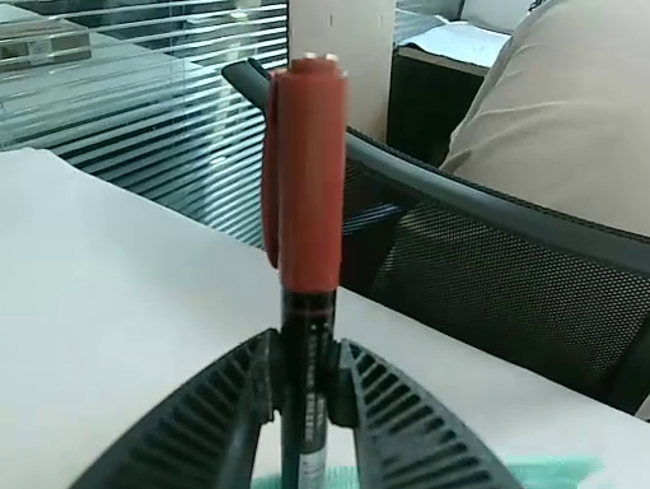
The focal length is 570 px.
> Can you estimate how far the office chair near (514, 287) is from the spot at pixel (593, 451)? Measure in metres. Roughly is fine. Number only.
0.14
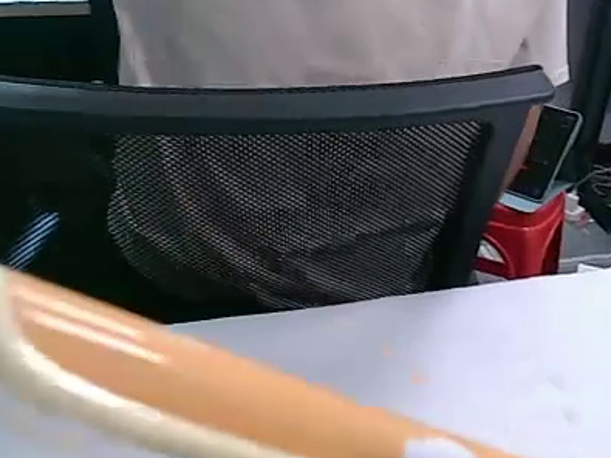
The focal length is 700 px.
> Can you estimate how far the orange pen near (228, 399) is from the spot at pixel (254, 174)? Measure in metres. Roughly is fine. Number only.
0.39
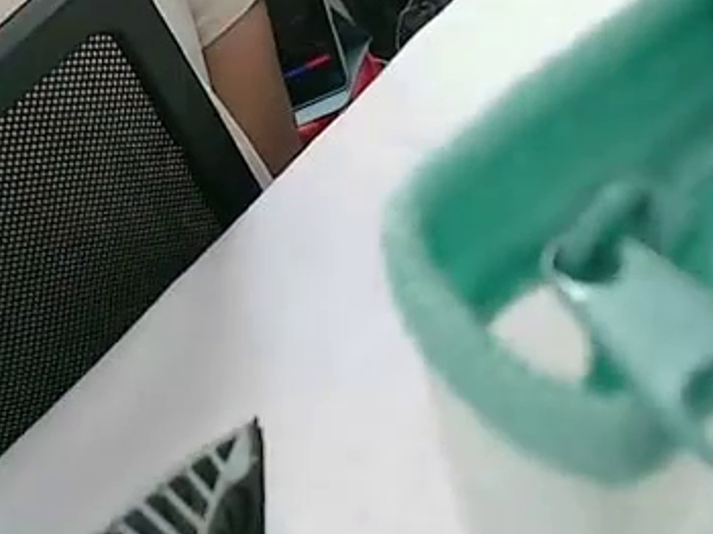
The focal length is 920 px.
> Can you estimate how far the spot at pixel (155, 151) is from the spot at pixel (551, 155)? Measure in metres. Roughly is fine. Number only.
0.43
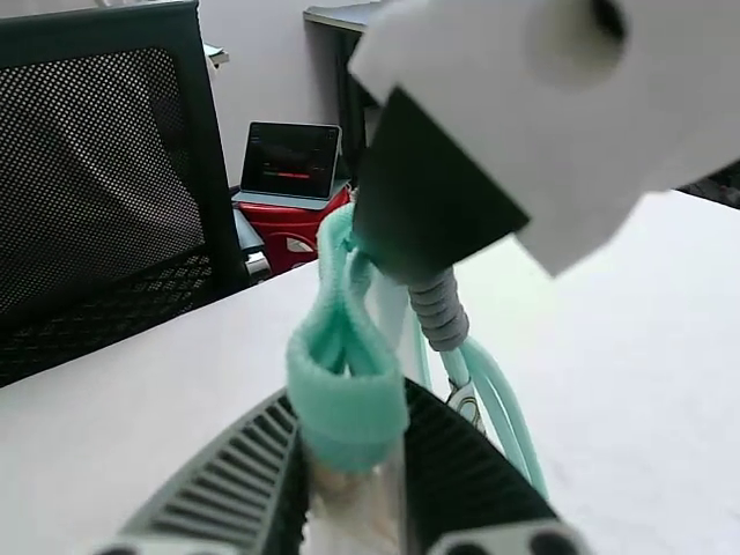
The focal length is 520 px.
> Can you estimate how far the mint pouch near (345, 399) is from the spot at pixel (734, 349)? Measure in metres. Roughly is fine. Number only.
0.35
